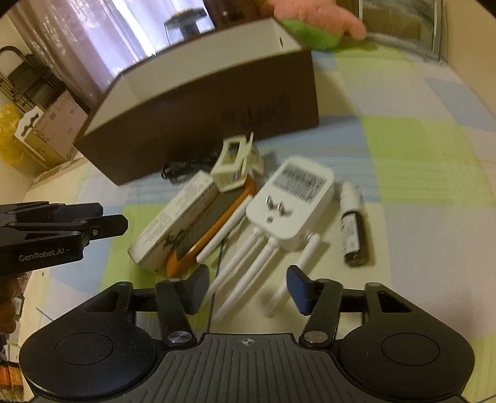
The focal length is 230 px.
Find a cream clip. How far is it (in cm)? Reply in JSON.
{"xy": [235, 164], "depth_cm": 24.6}
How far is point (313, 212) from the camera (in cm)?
20.4
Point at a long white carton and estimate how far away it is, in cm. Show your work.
Pixel: (176, 217)
Edges: (161, 210), (186, 230)
Size in the image = sqrt((186 - 161)^2 + (230 - 210)^2) = 32 px
Real size ≈ 3.6 cm
Depth = focal length * real size / size in the image = 230 * 3.6 / 32 = 25.9 cm
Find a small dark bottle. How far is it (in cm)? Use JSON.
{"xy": [352, 226], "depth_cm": 19.3}
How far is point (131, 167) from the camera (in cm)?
32.4
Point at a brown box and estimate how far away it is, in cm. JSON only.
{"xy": [201, 108], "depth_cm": 25.3}
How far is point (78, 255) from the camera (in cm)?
12.6
